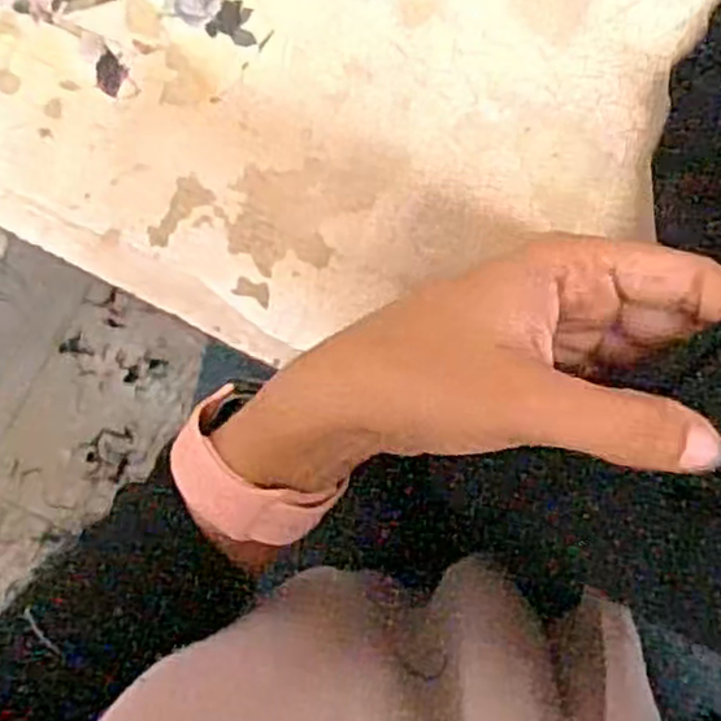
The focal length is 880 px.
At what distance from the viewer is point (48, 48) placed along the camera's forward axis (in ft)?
1.40

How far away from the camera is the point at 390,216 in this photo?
0.40 metres

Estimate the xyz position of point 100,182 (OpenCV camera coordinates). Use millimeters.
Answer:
(-123, -86, 418)

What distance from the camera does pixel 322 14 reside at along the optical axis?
416 mm

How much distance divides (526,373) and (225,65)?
244 mm

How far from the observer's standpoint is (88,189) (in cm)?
41.6

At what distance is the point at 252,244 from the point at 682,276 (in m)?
0.21

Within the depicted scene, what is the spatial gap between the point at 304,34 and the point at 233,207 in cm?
9.1

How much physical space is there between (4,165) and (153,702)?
0.28 m

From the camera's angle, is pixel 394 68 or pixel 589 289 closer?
pixel 589 289

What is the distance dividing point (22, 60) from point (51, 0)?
33 millimetres

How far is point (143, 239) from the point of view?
41.2 centimetres

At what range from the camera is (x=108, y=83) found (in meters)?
0.42

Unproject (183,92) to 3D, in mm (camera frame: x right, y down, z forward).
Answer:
(-84, -129, 416)

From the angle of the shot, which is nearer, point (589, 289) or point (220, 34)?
point (589, 289)

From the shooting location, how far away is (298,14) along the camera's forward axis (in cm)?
41.6

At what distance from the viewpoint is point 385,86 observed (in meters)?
0.41

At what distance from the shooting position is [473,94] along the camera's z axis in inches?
15.85

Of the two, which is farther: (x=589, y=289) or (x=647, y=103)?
(x=647, y=103)

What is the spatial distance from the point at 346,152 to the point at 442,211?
0.05 m

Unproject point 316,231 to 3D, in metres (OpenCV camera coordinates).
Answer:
(-0.020, -0.060, 0.401)
